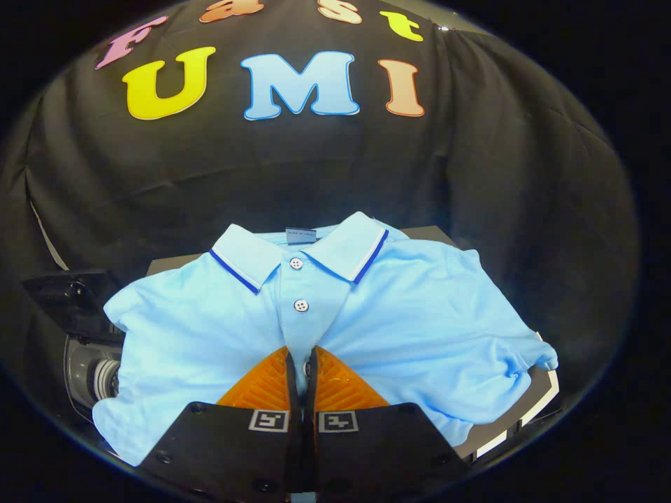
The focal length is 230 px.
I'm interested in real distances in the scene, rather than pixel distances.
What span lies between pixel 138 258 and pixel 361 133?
37.81 inches

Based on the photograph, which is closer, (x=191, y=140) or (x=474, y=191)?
(x=191, y=140)

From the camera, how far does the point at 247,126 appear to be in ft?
1.809

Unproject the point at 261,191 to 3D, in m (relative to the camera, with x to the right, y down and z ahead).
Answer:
(-0.235, -0.229, 0.696)

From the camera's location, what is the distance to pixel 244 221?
0.741 m

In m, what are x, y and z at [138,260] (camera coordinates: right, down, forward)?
(-0.741, 0.029, 0.632)

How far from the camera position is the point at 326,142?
65.9cm

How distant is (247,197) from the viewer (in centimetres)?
69.3

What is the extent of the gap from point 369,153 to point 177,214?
0.702 meters

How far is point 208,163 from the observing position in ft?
1.899

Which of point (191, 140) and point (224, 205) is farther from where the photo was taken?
point (224, 205)

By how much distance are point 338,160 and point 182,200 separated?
1.775 feet

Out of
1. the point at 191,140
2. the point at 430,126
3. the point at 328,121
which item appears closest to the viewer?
the point at 191,140

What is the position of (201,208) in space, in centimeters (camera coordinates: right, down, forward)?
(-43.9, -17.1, 65.6)

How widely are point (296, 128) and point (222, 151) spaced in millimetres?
238

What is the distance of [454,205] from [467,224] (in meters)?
0.104

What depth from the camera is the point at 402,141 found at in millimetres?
724

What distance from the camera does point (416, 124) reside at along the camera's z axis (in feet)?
2.261

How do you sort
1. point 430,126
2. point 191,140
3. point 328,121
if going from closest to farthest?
point 191,140, point 328,121, point 430,126

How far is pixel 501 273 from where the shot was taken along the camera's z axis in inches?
29.53

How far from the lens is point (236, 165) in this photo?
2.017ft

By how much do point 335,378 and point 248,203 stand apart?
72.0 cm

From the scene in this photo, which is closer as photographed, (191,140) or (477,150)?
(191,140)
